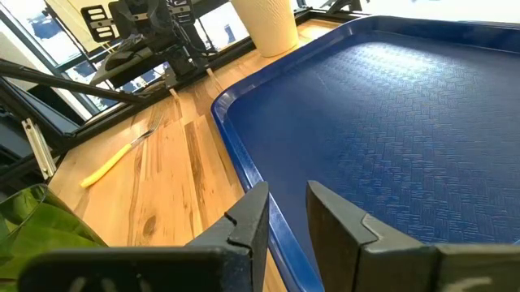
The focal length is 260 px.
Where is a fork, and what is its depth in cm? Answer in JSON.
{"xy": [154, 122], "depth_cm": 58.1}
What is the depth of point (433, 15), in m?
0.399
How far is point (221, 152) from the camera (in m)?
0.382
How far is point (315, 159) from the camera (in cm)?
29.3
